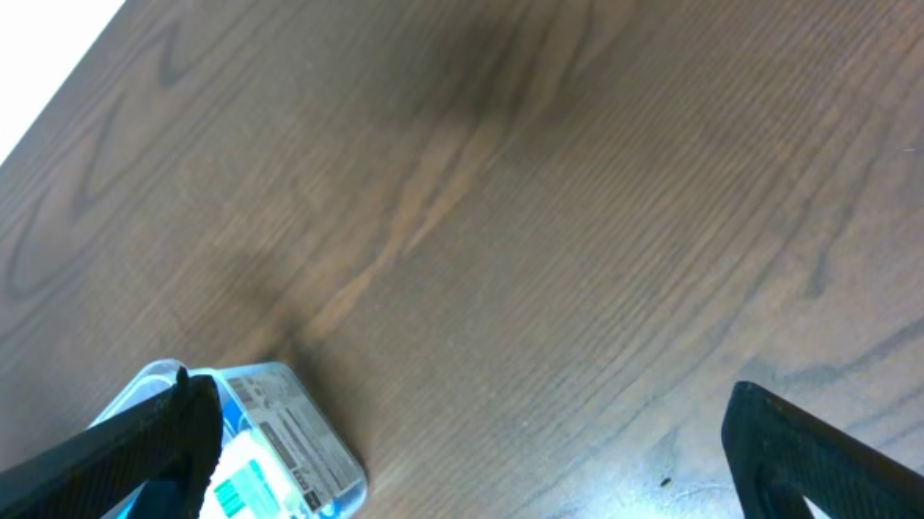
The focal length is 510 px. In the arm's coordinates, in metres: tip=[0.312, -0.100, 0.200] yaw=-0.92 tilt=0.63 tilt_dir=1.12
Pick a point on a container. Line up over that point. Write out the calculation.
Container: at (289, 474)
Going straight down, the gripper lands at: (586, 337)
Offset right in the picture ≈ -0.153 m
Offset up in the picture ≈ -0.072 m
Picture right, in the arm's axes = (cos(yaw), sin(yaw)) = (cos(-0.92), sin(-0.92)) = (0.606, -0.796)
Picture up, in the arm's axes = (-sin(yaw), cos(yaw)) = (0.796, 0.606)
Move = offset right × picture right + offset up × picture up = -0.153 × (0.606, -0.796) + (-0.072) × (0.796, 0.606) = (-0.150, 0.078) m
New position = tip + move = (0.312, -0.100) + (-0.150, 0.078) = (0.162, -0.022) m
Distance to move = √((-0.150)² + 0.078²) = 0.169 m
Lined up before moving (within 0.02 m)? 0.169 ≥ 0.02, so no
